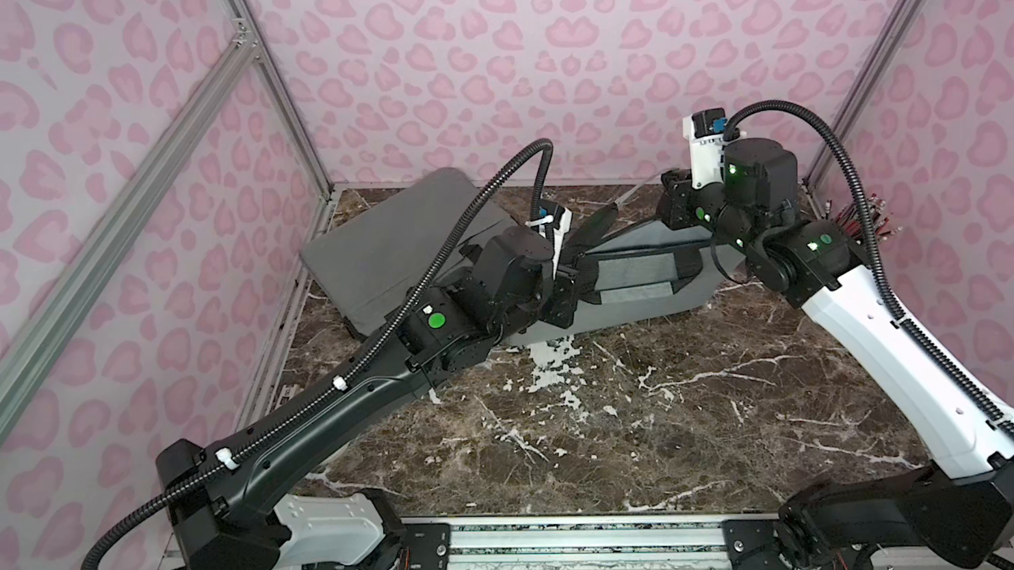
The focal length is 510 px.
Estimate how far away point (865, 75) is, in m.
1.026
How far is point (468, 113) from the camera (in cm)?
112.3
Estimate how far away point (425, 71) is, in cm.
104.4
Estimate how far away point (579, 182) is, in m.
1.257
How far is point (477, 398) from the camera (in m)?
0.906
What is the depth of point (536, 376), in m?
0.933
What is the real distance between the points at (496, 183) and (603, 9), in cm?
66.8
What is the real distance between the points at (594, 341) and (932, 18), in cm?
82.7
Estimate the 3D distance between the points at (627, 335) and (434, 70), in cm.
65.6
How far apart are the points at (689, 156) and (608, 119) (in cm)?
53.6
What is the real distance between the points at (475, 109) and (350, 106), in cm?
26.7
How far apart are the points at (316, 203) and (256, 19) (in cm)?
45.5
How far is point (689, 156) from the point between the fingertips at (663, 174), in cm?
10.5
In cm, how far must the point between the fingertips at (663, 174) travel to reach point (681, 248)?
11.0
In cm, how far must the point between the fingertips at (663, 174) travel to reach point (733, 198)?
19.5
